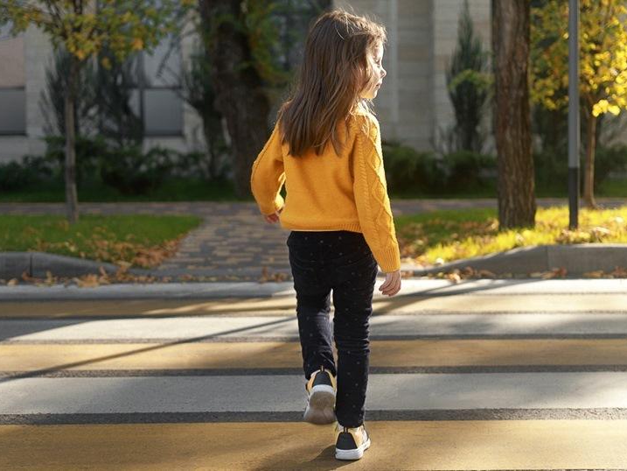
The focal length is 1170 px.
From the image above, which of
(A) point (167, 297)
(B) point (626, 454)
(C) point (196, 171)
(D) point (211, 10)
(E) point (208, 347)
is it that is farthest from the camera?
(C) point (196, 171)

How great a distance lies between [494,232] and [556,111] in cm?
933

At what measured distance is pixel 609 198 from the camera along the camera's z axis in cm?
1770

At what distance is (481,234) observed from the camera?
12.0 m

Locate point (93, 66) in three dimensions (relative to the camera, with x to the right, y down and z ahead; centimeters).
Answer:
(-420, -322, 2241)

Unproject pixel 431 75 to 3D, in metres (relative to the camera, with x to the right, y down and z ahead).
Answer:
(2.37, -3.21, 23.55)

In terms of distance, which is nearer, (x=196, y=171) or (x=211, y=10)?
(x=211, y=10)

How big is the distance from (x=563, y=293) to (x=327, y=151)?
16.3 feet

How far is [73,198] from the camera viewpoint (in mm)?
12835

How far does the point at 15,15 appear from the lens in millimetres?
12607

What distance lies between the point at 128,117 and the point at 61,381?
1725 centimetres

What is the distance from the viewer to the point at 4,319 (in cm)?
788

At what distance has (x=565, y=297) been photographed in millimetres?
8683

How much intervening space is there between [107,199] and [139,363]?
13.0 meters

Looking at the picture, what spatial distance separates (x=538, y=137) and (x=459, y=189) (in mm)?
3211

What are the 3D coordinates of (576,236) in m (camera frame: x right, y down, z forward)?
(2.37, 0.01, 10.54)

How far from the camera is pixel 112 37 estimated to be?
1277 cm

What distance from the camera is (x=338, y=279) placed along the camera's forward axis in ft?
14.4

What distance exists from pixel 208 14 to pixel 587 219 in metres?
7.57

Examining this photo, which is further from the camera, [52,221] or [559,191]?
[559,191]

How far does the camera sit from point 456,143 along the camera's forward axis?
72.2 ft

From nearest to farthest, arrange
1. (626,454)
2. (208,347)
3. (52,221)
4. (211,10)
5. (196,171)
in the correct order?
(626,454)
(208,347)
(52,221)
(211,10)
(196,171)
